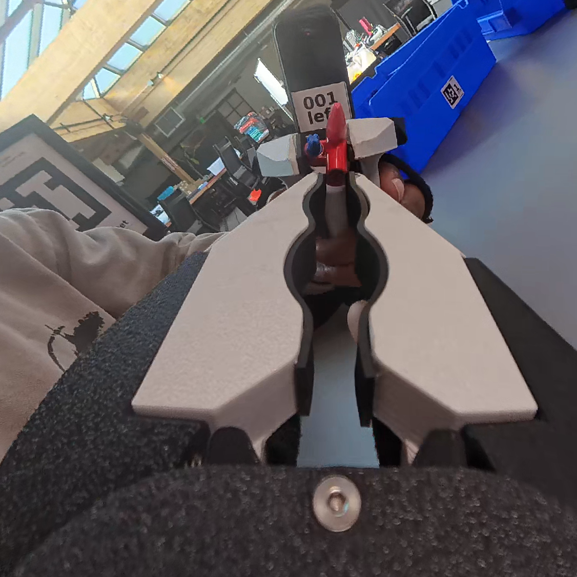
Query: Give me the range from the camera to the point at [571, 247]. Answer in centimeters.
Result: About 20.4 cm
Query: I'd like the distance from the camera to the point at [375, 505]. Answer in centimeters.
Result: About 5.4 cm
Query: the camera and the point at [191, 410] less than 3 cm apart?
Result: No
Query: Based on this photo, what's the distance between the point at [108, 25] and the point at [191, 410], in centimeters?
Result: About 600.7 cm
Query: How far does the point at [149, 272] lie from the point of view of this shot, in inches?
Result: About 17.3 in
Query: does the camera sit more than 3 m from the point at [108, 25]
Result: Yes
